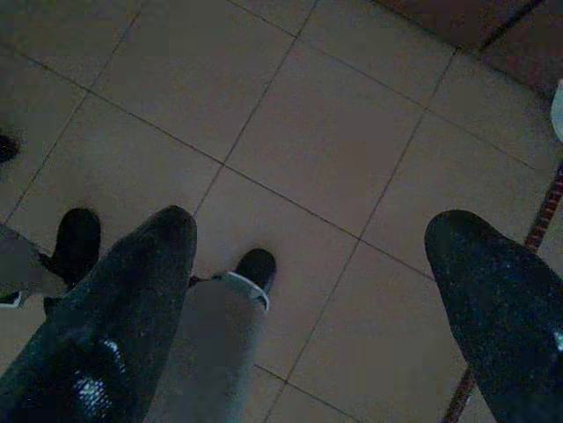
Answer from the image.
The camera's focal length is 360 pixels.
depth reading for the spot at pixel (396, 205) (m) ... 0.680
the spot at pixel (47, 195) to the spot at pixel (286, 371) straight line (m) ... 0.546
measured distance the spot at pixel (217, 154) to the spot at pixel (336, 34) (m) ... 0.332
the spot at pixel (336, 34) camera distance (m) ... 0.697
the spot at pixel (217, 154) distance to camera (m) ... 0.670
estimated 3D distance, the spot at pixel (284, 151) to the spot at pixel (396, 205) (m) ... 0.238
